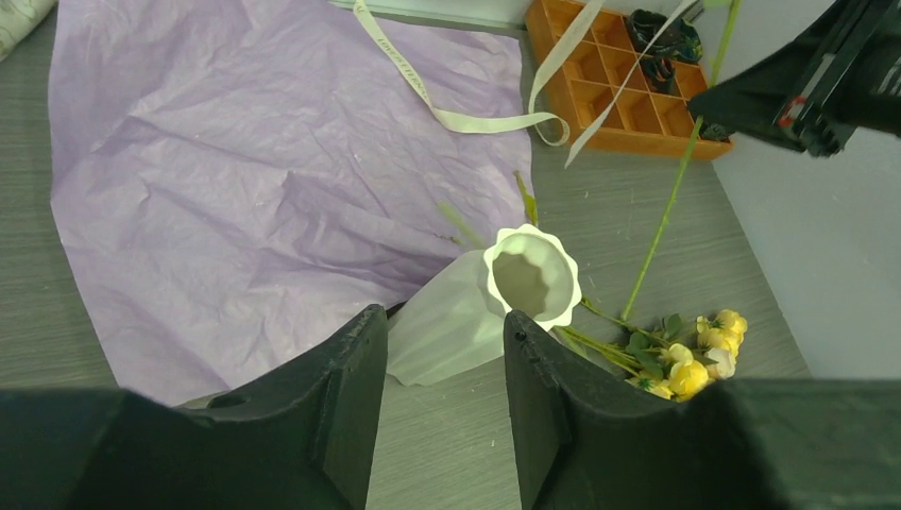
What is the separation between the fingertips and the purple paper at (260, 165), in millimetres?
415 mm
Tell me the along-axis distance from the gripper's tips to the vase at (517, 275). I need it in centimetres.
11.6 cm
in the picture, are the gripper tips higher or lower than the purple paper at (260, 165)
lower
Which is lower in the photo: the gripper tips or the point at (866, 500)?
the point at (866, 500)
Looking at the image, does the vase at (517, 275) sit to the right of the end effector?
yep
